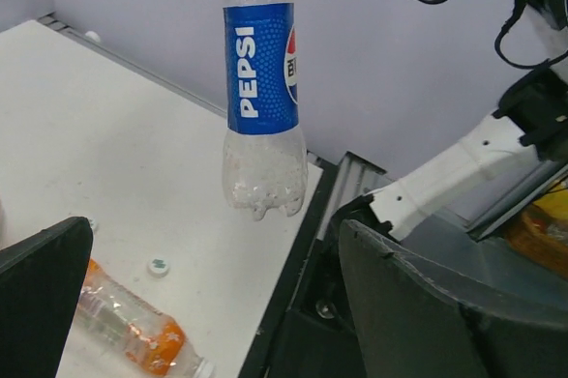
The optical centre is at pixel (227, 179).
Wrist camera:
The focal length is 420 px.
How far is the slim orange bottle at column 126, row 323 from the closed-fingertip point along each camera axis (x right, y down, z forward)? Report x, y, z in cm, measured from the fingertips. (-10.9, 14.5, 32.0)
